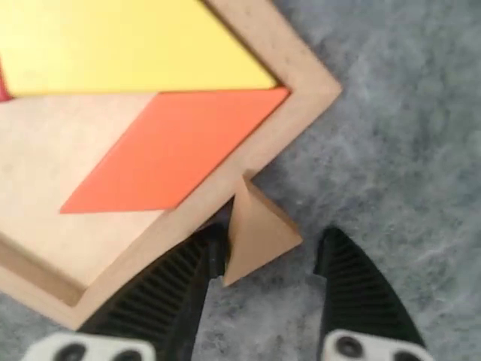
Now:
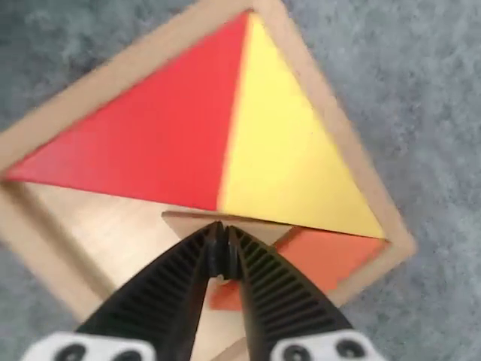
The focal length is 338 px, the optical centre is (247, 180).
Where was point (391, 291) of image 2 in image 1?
[333, 156]
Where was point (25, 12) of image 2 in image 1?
out of view
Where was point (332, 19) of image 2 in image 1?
out of view
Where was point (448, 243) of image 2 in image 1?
[425, 87]
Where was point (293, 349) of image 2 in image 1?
on the gripper
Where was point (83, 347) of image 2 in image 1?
on the gripper
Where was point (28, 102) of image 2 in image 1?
out of view
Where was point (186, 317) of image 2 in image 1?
on the gripper
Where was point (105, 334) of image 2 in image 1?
on the gripper
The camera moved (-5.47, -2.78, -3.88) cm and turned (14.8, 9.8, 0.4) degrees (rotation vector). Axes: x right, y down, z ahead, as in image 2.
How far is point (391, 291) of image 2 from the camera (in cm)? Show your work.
Same point in image 1: (333, 156)
Lens distortion: small
Corrected for the turn = (333, 156) rotated by (-14.8, -9.8, -0.4) degrees = (274, 243)
Parallax in x = 274 - 391 = -117 px
Pixels from centre = 274 - 247 = 27 px
Depth = (focal length * move right - pixels from centre * move ahead) / parallax = (338 * (-5.47) - 27 * (-3.88)) / (-117) = (-1848.86 - (-104.76)) / (-117) = -1744.1 / (-117) = 14.9 cm
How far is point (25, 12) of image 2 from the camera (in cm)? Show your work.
Same point in image 1: out of view, so can't triangulate
Depth by eye: about 11.0 cm
